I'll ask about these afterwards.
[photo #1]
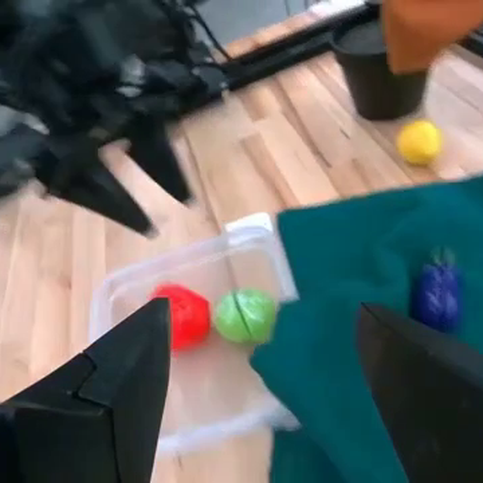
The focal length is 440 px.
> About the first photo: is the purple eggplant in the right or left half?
Right
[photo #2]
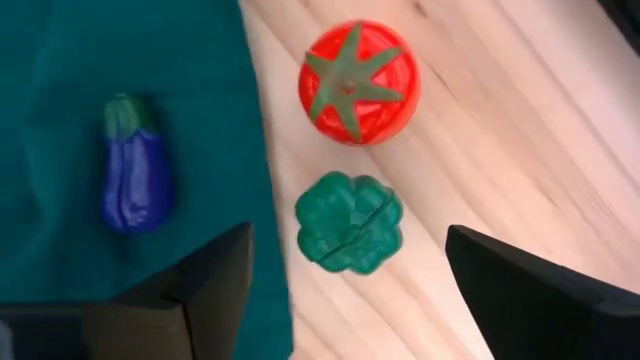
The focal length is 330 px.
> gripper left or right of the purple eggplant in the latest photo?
Right
